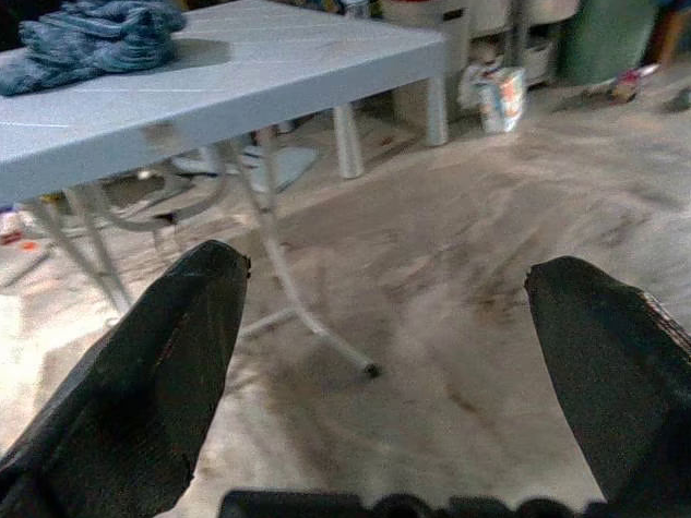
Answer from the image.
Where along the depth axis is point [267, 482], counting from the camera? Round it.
90 centimetres.
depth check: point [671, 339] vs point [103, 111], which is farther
Point [103, 111].
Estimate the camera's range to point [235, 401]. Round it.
105 centimetres.
